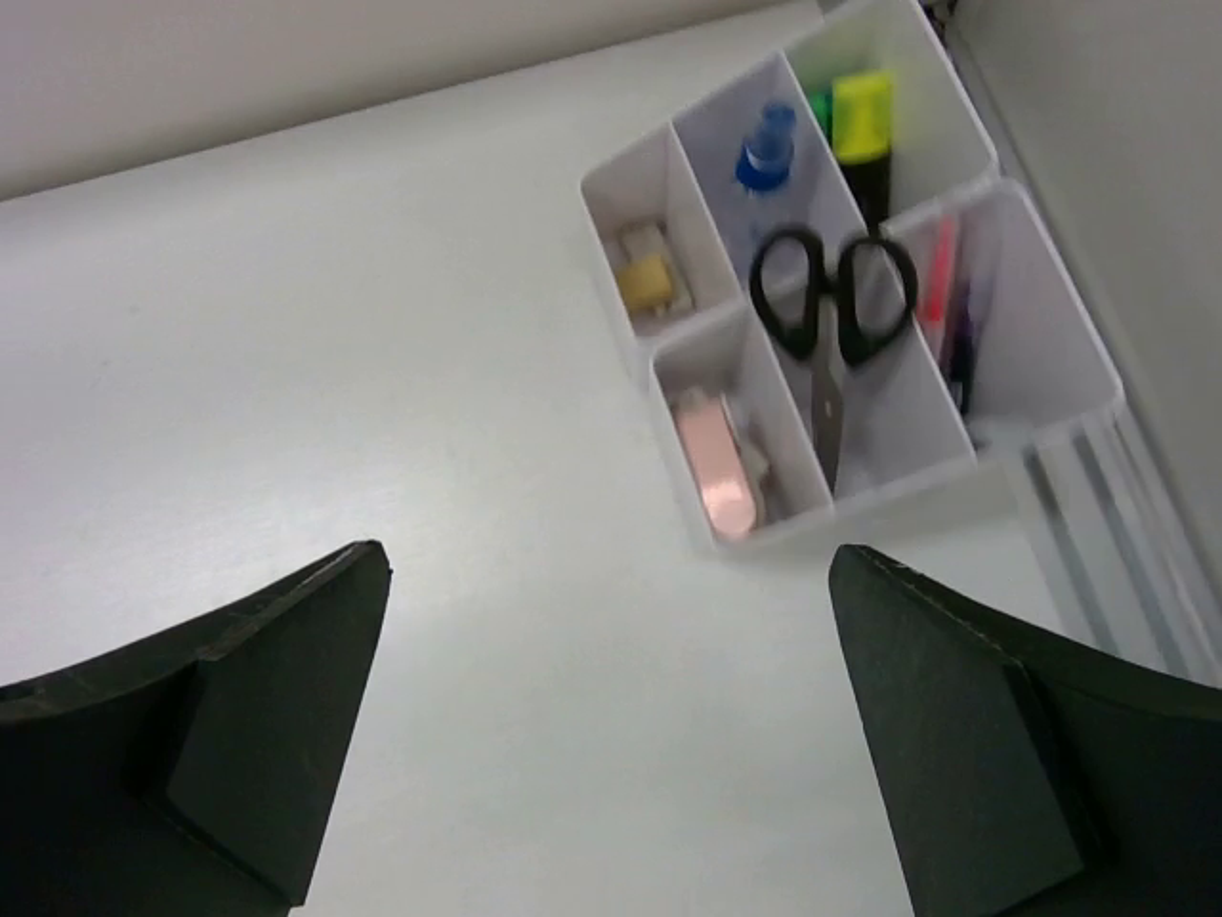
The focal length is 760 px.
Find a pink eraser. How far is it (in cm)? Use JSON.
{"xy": [718, 459], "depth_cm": 32.6}
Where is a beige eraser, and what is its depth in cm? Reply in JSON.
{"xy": [648, 279], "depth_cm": 38.3}
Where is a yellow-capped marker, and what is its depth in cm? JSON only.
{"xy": [865, 106], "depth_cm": 32.9}
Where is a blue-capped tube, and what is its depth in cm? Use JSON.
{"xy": [768, 151], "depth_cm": 32.1}
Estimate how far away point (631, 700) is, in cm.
36.8
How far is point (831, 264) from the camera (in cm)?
31.6
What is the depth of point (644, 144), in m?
0.339
